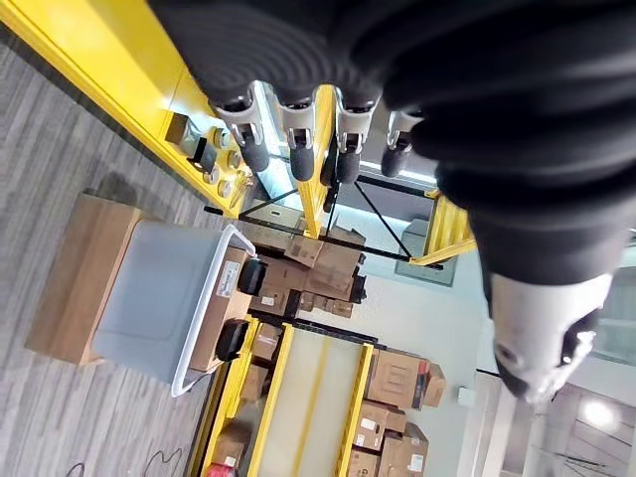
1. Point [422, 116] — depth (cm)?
About 6.9 cm
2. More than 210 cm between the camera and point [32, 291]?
No
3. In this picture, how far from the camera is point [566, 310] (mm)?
About 87 mm
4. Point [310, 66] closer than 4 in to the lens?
Yes
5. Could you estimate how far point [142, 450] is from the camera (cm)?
About 182.1 cm
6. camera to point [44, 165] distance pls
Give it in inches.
About 33.1 in
